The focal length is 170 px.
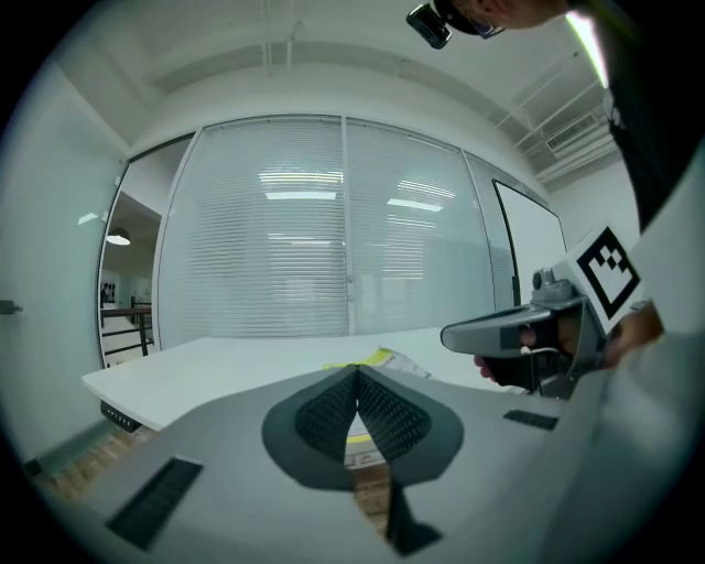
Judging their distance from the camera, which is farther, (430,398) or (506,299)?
(506,299)

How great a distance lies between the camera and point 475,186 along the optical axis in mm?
1069

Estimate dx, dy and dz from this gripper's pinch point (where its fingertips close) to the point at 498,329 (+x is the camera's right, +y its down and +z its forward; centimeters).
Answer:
(11.5, -1.2, 0.1)

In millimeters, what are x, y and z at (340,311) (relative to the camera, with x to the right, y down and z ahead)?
(-56, 144, 795)

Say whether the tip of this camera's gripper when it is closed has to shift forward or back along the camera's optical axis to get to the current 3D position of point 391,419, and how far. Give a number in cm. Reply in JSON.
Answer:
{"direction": "back", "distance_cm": 4.4}

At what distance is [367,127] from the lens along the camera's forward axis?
3.129ft

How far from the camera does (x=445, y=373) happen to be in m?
0.327

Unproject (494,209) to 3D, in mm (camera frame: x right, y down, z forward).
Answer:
(1201, -610, 1094)

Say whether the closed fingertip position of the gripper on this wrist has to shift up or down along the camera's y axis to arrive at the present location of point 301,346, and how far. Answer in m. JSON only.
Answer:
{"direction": "down", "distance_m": 0.203}

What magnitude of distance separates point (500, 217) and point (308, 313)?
66.11 inches

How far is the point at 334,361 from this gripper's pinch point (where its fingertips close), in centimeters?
38.8

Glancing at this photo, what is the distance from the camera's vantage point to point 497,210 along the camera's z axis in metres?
1.104

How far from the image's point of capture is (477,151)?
1.169 meters

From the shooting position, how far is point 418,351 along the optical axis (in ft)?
1.636

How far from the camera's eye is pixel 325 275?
0.799 meters

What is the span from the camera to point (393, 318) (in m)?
0.839

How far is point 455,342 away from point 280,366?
44.0 cm

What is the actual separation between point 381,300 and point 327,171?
79.5 cm

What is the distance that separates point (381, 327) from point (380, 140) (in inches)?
48.81

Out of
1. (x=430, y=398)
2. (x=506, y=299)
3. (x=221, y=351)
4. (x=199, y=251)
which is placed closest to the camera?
(x=430, y=398)

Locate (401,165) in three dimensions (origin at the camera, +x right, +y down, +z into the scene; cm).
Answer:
(32.7, -77.5, 95.6)

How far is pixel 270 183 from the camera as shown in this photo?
0.794 metres

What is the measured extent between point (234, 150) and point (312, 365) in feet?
4.285

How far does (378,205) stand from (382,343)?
0.726 metres

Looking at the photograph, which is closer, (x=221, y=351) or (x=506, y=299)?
(x=221, y=351)

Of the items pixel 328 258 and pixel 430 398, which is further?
pixel 328 258

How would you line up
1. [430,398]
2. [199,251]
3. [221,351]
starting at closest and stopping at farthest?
1. [430,398]
2. [221,351]
3. [199,251]
